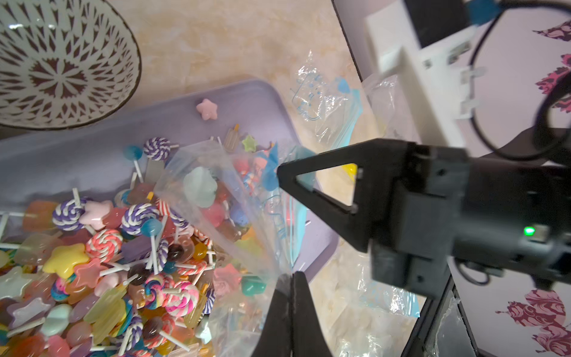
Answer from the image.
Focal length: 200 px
Operator: Estimate how far the surface at (131,285) lies from the surface at (442,114) in the physical scene. Answer in cm.
Robot: 24.6
Operator: What depth does the camera see the surface at (344,163) at? Answer in cm.
Robot: 13.4
Operator: Q: distance between the surface at (259,330) and the surface at (517,237)? Answer in cm.
Robot: 16.3
Operator: What distance is the surface at (517,237) from the camera at? Answer in cm.
Robot: 9.7
Operator: I want the one farther from the camera, the surface at (131,107) or the surface at (442,114).
Robot: surface at (131,107)
Operator: depth of the surface at (259,330)
Answer in cm.
Robot: 15.2
Operator: What's the depth of the surface at (305,318) in this frame? Answer in cm.
Robot: 6.8
Operator: Find the depth of the surface at (131,285). Answer in cm.
Robot: 17.1
